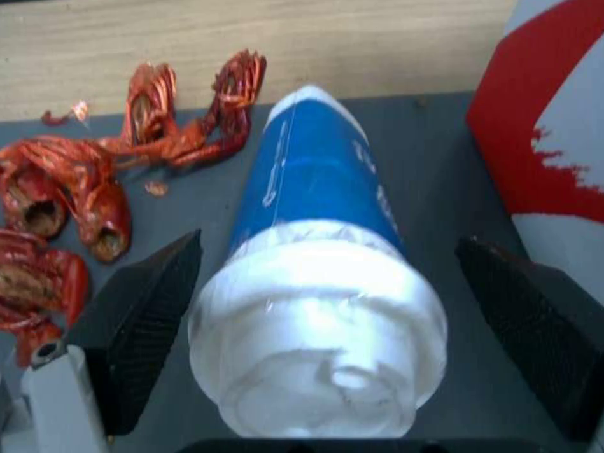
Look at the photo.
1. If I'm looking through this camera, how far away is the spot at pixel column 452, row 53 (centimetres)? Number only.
27.4
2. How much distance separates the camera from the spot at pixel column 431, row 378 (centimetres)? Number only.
11.2
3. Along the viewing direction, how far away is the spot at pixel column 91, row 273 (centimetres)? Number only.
18.1
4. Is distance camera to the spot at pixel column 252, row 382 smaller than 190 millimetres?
yes
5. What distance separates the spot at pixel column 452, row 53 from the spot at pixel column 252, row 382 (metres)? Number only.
0.279
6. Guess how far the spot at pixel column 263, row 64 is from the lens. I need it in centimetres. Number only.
23.6
